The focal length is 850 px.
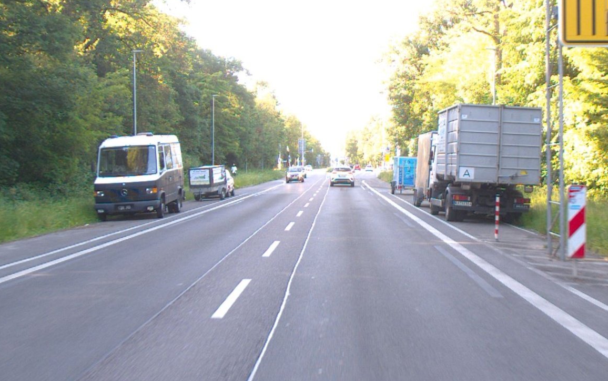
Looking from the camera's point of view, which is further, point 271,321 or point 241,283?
point 241,283

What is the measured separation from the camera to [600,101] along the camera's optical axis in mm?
30594

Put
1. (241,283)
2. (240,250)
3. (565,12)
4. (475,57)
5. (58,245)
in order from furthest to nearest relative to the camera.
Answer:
(475,57) → (58,245) → (240,250) → (565,12) → (241,283)

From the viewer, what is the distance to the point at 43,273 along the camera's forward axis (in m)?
13.2

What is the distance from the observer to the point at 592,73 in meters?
33.1

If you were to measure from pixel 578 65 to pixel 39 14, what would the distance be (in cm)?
2235

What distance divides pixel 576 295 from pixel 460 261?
3780mm

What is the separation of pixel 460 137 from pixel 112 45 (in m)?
36.0

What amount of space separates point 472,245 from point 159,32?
42.6m

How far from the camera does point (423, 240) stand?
17.7 m

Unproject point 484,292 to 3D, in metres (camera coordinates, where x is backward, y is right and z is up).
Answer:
(-10.34, 2.21, -1.19)

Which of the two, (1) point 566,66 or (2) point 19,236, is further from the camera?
(1) point 566,66

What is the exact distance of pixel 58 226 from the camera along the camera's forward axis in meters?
24.4

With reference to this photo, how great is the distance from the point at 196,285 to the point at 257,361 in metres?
4.41

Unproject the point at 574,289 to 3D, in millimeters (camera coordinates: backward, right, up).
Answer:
(-10817, 3497, -1215)

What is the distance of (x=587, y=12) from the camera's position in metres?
13.9

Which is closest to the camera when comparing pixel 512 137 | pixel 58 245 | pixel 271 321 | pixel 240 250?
pixel 271 321

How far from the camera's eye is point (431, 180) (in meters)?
32.2

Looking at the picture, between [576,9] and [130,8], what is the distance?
4637cm

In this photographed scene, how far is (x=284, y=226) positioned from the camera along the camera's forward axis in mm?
21704

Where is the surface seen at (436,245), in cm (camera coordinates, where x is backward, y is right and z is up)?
(-1663, 262, -103)

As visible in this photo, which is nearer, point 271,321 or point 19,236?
point 271,321

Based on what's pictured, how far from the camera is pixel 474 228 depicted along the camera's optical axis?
21110 millimetres
